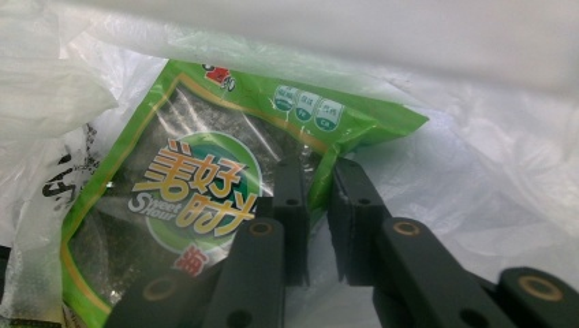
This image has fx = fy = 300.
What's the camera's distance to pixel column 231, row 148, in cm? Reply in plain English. Roughly 11.1 centimeters from the viewpoint.
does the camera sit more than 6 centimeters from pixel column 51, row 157 yes
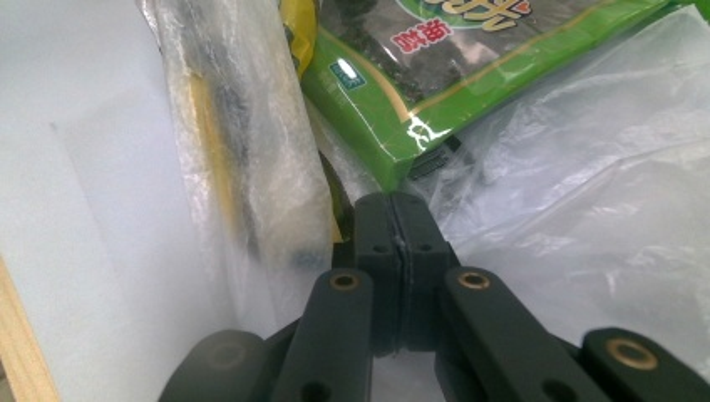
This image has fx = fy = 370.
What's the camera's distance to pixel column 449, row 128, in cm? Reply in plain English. Roughly 10.6 centimeters from the viewpoint.
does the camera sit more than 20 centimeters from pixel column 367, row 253 no
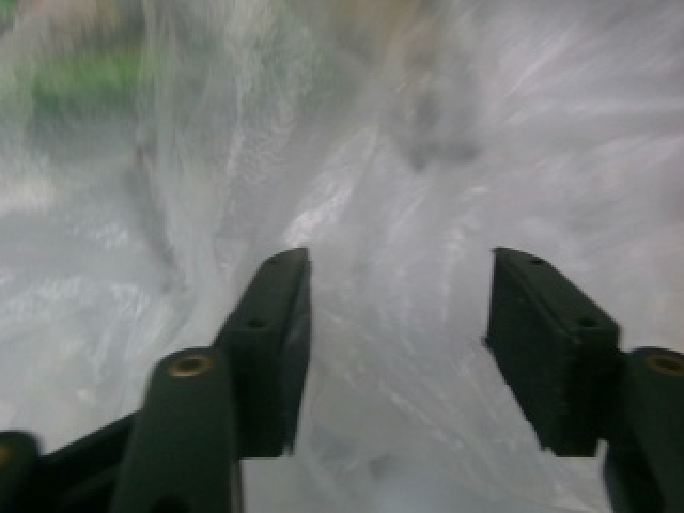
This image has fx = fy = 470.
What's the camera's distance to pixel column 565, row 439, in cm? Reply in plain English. Roughly 7.3 centimeters from the viewpoint.
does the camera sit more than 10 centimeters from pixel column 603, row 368 no
